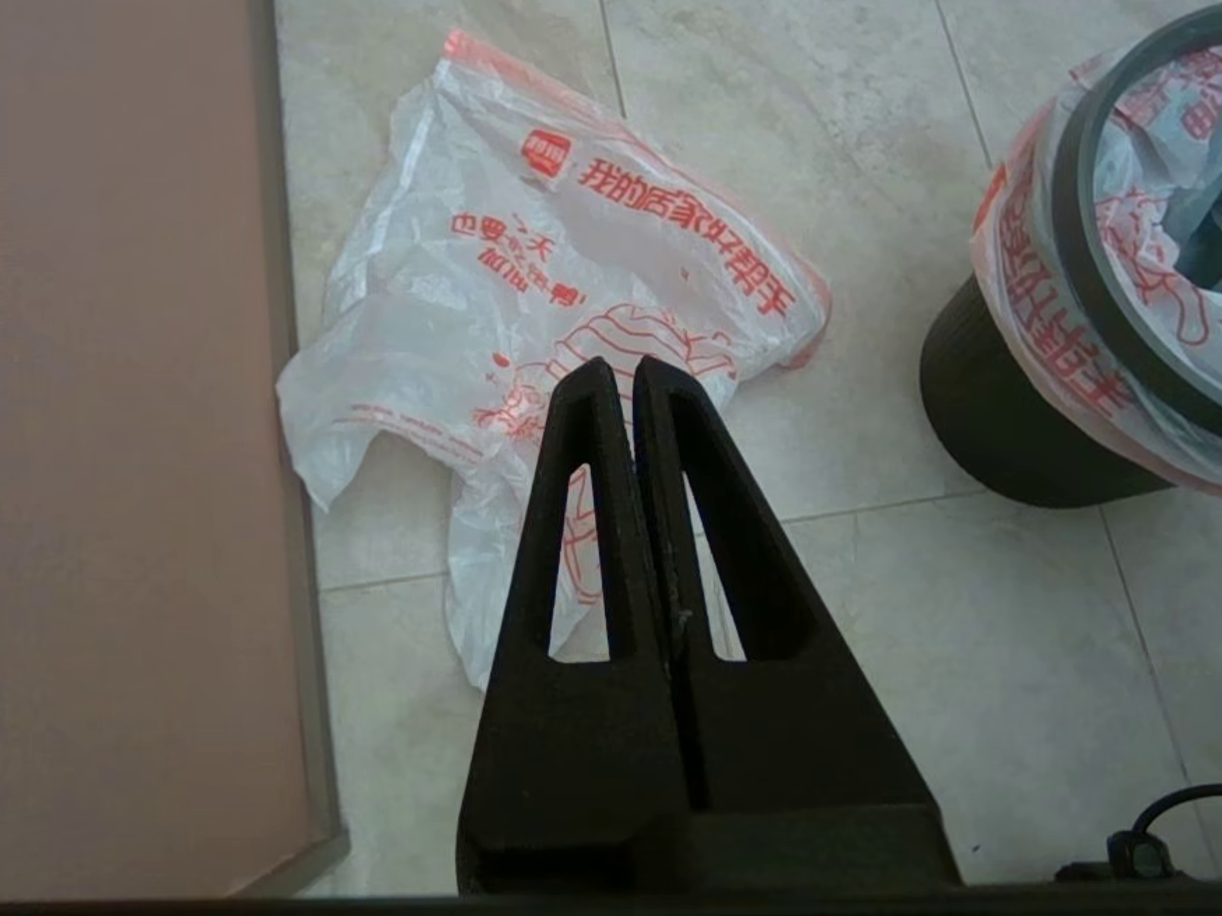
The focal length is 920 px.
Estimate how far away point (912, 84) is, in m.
0.854
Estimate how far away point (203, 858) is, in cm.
49.5
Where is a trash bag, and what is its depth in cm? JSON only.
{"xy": [541, 254], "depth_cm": 76.4}
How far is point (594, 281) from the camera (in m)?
0.752
